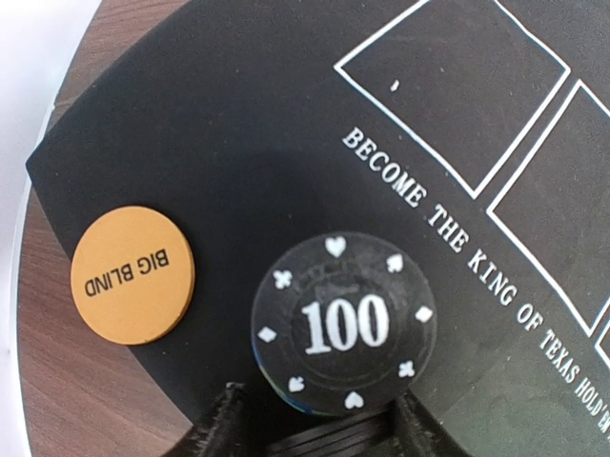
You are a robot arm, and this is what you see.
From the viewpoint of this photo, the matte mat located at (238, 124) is 11.0 cm away.
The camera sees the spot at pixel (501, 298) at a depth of 9.8 cm.
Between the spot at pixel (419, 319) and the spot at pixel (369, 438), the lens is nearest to the spot at pixel (419, 319).
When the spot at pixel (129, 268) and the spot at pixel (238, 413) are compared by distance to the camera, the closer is the spot at pixel (238, 413).
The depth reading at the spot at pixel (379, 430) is 8.3 cm.
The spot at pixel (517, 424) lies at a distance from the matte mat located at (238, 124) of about 15.6 cm.
